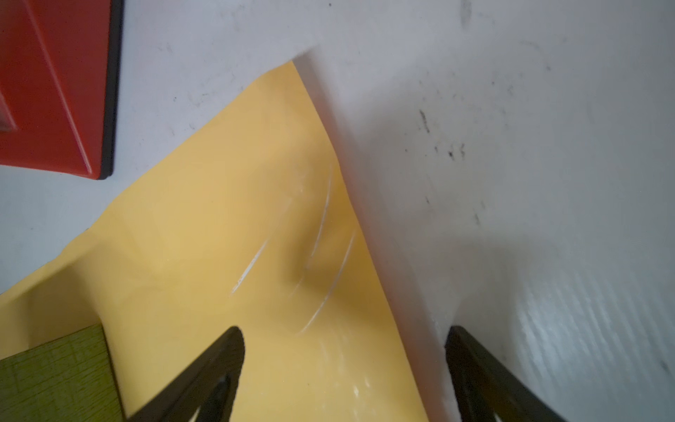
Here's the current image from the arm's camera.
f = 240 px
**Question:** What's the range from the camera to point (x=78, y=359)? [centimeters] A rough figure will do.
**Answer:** 16 centimeters.

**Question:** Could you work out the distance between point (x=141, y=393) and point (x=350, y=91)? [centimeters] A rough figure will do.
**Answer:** 23 centimeters.

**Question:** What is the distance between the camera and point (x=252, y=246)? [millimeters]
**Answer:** 127 millimeters.

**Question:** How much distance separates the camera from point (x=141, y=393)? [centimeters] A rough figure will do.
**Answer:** 16 centimeters.

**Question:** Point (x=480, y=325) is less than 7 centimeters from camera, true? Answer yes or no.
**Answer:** No.

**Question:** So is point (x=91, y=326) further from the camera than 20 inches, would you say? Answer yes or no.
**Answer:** No.

